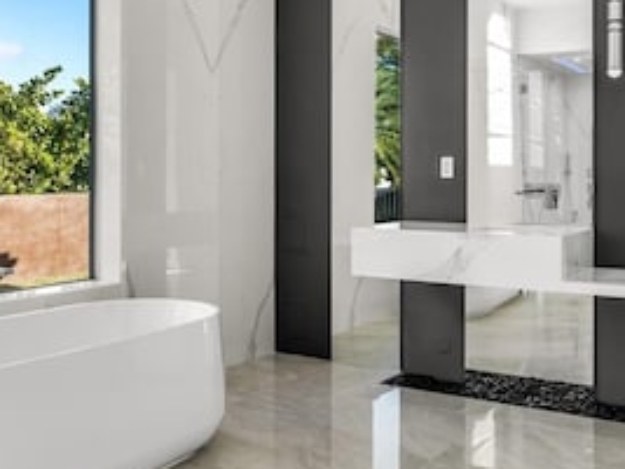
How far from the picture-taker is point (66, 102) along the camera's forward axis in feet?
12.5

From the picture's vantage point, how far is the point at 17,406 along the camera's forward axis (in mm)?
2351

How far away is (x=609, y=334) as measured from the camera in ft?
12.1

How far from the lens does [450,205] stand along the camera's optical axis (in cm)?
416

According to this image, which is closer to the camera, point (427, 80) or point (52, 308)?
point (52, 308)

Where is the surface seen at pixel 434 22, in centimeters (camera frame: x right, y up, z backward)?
(63, 110, -412)

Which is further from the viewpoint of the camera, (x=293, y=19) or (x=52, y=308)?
(x=293, y=19)

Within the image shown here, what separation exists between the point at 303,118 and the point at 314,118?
0.27 ft

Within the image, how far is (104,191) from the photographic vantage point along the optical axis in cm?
391

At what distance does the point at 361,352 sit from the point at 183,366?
175 centimetres

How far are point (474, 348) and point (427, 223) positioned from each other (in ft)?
2.18

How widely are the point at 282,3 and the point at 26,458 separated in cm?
310

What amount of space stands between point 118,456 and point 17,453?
0.39 metres

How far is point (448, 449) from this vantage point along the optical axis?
3190mm

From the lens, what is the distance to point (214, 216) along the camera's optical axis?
14.6 ft

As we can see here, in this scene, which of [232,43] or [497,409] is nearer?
[497,409]

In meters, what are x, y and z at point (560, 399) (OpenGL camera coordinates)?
(1.14, -0.75, -3.77)

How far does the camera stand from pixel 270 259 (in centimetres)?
479

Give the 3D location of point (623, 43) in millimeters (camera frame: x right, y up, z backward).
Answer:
(1398, 857, -3563)

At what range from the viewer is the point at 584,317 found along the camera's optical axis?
3.80 m

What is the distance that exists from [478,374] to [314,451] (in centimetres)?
127
